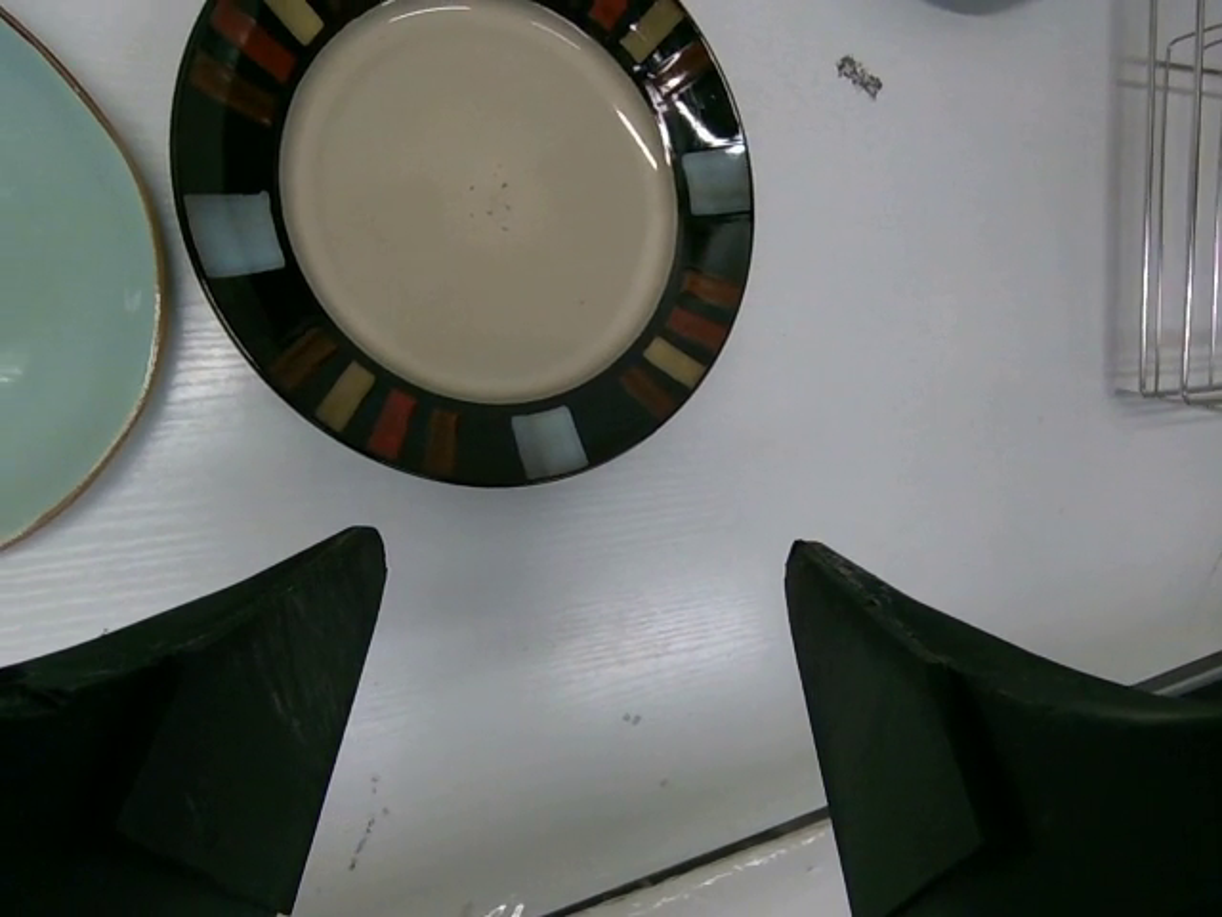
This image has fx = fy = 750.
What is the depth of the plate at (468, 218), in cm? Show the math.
True size ~ 21.7 cm
Edges: (188, 243), (751, 243)
Size in the image = 751 - 188 = 563 px
Depth = focal length * true size / size in the image = 750 * 21.7 / 563 = 28.9 cm
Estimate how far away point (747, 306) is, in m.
0.358
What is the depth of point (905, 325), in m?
0.401
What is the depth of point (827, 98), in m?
0.367
